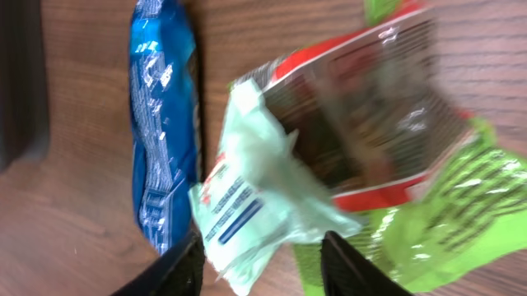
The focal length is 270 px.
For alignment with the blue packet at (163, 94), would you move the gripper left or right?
left
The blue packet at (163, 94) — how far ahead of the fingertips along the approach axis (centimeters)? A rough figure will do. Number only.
9
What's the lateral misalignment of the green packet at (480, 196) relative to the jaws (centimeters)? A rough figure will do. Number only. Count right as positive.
11
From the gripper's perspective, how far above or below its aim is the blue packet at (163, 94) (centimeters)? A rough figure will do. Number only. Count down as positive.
-3
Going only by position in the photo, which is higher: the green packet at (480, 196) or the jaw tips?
the green packet at (480, 196)
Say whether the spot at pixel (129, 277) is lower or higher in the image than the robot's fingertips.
lower
